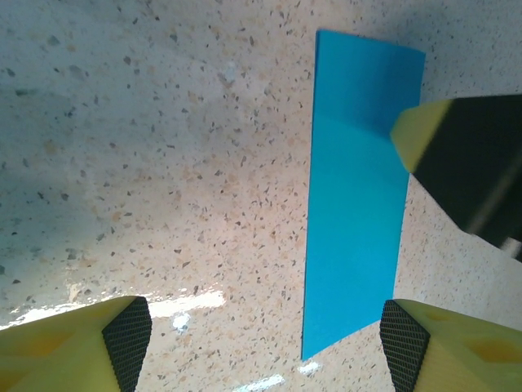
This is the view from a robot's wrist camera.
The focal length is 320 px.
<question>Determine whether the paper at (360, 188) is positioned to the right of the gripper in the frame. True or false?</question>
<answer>true</answer>
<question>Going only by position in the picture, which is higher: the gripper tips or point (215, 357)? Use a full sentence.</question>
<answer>In the picture, the gripper tips appear higher than point (215, 357).</answer>
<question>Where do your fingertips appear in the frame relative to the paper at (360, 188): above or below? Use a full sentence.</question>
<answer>In the frame, the fingertips are below the paper at (360, 188).</answer>
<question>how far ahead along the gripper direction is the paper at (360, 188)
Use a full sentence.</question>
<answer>Counting only the direction the gripper points, the paper at (360, 188) is ahead of the jaw tips by 0.115 m.</answer>
